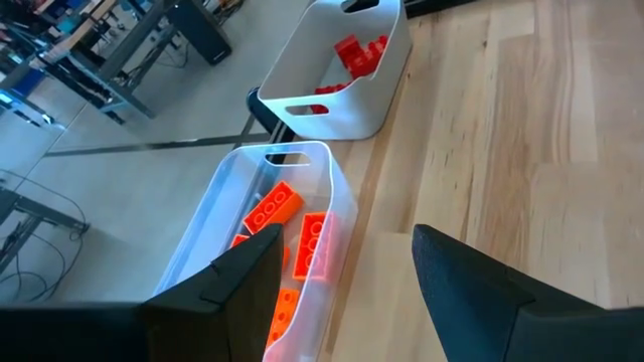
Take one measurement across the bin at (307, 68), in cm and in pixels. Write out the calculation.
Actual span ≈ 15.7 cm
Opposite edges: (286, 44), (397, 85)
Apparent span = √((397 - 286)² + (85 - 44)²) = 118 px
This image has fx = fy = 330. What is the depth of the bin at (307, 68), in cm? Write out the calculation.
Distance from the camera = focal length · actual span / apparent span = 330 · 15.7 / 118 = 43.9 cm
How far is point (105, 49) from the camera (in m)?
2.875
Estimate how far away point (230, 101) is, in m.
2.438
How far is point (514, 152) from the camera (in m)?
0.284
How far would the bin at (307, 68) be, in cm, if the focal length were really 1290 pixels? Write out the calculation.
Distance from the camera = focal length · actual span / apparent span = 1290 · 15.7 / 118 = 171.6 cm
